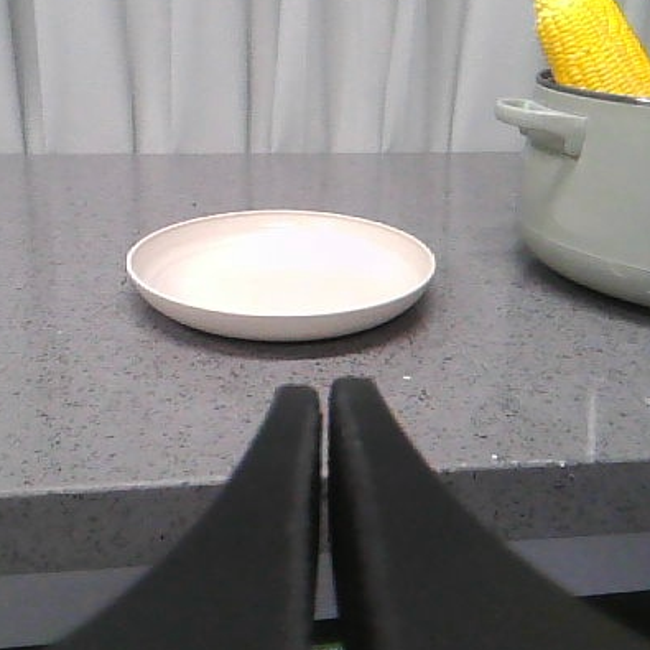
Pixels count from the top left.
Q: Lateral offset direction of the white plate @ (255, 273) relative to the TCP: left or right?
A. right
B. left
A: B. left
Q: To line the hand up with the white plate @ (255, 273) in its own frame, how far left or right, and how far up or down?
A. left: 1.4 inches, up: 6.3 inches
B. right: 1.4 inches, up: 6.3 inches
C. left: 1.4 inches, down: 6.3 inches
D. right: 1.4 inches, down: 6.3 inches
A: C. left: 1.4 inches, down: 6.3 inches
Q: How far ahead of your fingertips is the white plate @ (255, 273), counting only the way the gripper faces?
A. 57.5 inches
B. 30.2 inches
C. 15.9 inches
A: C. 15.9 inches
